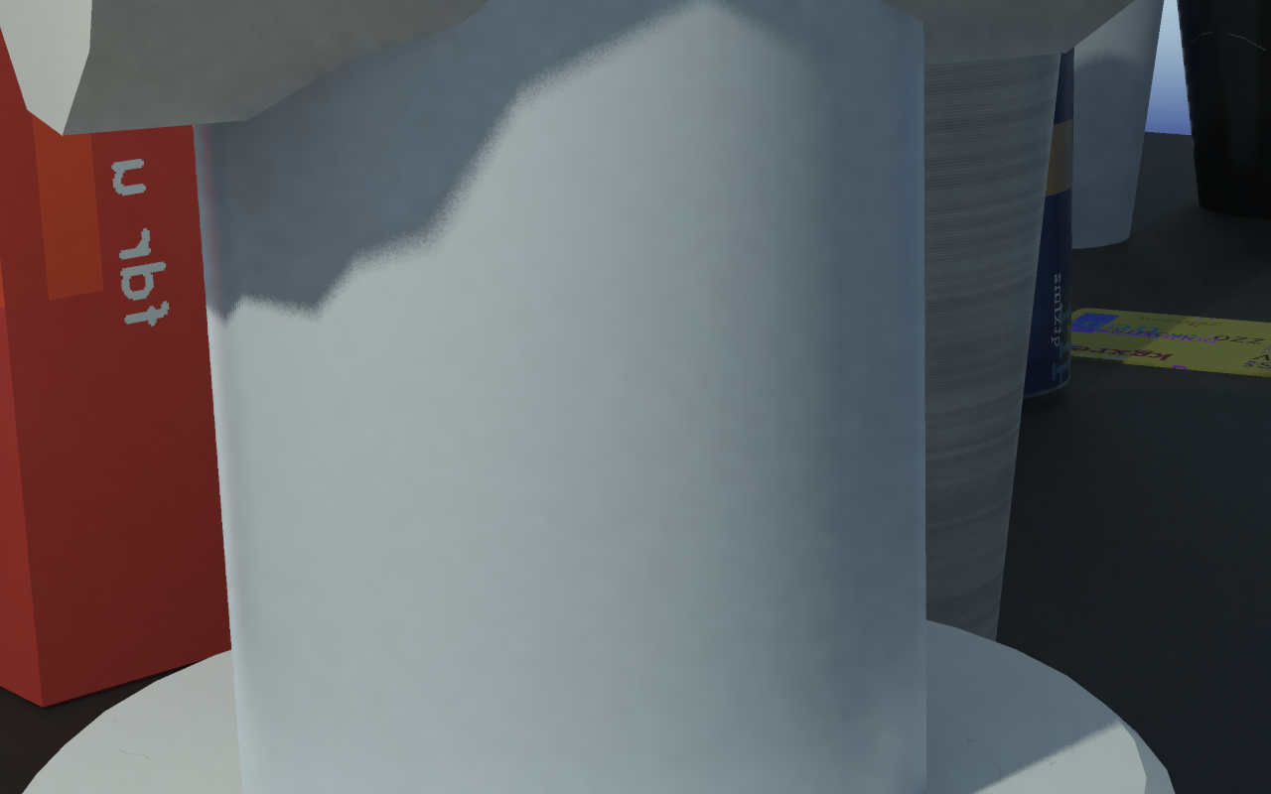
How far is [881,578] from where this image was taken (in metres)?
0.28

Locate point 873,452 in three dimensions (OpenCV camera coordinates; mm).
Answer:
(26, 6, 276)

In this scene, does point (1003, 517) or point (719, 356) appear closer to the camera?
point (719, 356)

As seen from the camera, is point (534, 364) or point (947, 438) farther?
point (947, 438)

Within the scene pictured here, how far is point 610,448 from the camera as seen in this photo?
0.26m

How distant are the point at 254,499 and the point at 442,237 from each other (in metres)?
0.04

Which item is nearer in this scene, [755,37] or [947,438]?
[755,37]

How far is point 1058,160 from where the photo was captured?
1.928ft

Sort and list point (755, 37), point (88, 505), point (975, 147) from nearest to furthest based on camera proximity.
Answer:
point (755, 37) < point (975, 147) < point (88, 505)

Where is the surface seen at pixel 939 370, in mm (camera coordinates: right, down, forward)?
(48, -4, 410)

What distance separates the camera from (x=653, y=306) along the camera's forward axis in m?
0.26

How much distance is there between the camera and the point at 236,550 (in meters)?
0.29

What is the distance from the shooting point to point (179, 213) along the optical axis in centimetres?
43.2

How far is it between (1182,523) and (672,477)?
27.2 centimetres

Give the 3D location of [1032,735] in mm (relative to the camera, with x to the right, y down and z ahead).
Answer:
(48, 41, 314)

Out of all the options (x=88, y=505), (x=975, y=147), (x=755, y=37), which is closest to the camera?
(x=755, y=37)

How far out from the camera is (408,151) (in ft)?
0.83

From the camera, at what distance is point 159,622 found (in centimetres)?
44.3

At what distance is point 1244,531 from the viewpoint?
1.658 feet

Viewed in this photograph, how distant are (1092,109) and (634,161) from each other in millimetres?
537

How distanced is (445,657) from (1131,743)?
92mm

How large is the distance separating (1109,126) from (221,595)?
404 mm

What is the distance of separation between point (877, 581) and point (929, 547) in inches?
5.55
